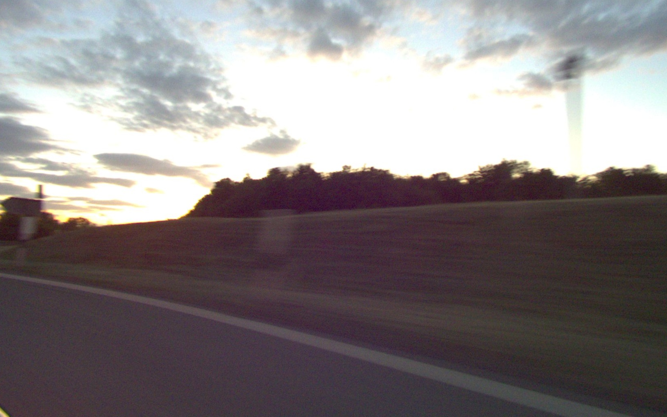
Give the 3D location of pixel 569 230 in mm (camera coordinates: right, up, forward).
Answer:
(5074, -459, 8854)

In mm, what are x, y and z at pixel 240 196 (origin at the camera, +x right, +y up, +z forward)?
(-18185, 2186, 79199)

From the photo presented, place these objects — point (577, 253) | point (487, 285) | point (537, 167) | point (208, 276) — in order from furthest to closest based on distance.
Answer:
point (537, 167), point (208, 276), point (577, 253), point (487, 285)

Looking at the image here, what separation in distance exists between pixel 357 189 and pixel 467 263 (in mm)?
67628

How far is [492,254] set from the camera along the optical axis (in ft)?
28.6

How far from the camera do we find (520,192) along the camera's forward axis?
78045mm

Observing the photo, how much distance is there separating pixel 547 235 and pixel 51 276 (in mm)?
12259

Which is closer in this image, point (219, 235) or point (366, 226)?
point (366, 226)

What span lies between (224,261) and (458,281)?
6568 mm

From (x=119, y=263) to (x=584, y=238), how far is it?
42.1ft

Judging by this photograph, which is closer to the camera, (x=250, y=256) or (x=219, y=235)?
(x=250, y=256)

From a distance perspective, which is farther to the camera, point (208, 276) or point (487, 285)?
point (208, 276)

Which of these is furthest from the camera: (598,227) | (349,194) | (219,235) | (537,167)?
(537,167)

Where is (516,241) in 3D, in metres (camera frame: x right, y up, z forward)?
(4.01, -0.70, 9.00)

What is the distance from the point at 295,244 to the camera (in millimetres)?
11614

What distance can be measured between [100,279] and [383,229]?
7311mm

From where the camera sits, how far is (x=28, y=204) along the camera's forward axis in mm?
24138

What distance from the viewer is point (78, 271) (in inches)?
461

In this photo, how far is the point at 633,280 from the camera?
21.8 feet

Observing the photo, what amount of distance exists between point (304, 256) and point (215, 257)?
298cm

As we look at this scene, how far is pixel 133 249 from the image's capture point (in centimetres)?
1393

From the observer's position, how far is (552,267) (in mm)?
7669

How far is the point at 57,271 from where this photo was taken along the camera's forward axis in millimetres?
11595
